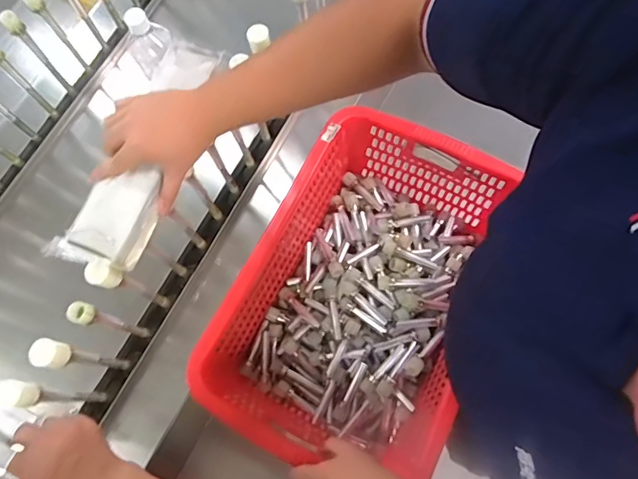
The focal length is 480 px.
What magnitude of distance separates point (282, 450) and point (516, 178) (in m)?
0.513

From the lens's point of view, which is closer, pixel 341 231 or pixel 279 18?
pixel 341 231

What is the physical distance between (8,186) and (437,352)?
0.734 meters

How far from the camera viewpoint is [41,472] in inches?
18.08

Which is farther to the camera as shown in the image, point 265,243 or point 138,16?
point 265,243

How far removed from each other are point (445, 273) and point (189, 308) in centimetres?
42.9

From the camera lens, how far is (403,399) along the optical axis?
0.730 meters

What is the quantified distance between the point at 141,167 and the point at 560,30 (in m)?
0.395

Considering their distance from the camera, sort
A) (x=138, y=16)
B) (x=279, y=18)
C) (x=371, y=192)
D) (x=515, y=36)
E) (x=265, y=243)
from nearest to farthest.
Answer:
(x=515, y=36), (x=138, y=16), (x=265, y=243), (x=371, y=192), (x=279, y=18)

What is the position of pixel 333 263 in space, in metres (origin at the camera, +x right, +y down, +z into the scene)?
(0.024, 0.039, 0.798)

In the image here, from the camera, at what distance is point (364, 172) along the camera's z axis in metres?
0.878

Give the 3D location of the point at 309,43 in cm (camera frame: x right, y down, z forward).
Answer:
(-0.9, -18.9, 45.7)

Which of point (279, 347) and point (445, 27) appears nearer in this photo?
point (445, 27)

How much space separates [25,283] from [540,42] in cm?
89.1

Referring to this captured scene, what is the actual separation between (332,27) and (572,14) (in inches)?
8.61

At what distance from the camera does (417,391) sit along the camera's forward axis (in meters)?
0.752

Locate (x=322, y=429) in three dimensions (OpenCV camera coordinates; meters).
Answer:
(0.005, 0.296, 0.740)

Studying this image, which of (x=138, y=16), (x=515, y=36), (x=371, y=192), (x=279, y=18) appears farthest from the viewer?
(x=279, y=18)

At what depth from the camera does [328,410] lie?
2.483ft

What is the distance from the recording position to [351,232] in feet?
2.707

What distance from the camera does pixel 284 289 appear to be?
808 mm

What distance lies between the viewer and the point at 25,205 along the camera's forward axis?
823 mm

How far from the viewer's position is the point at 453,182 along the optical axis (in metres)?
0.799
